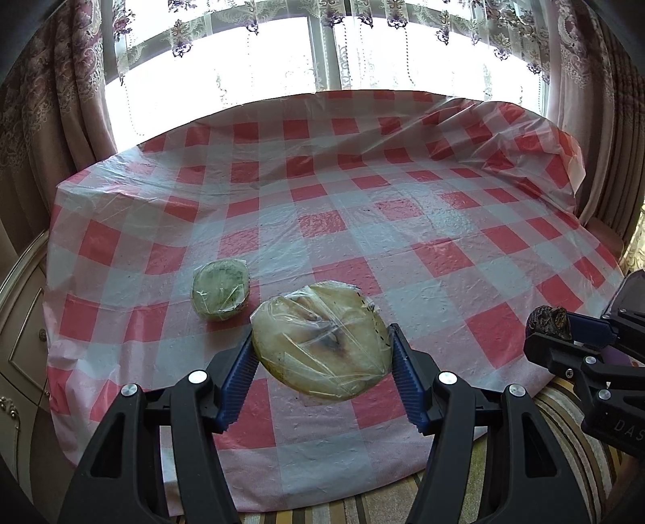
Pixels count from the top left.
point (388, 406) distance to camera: 0.146 m
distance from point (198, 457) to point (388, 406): 0.137 m
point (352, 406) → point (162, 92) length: 0.765 m
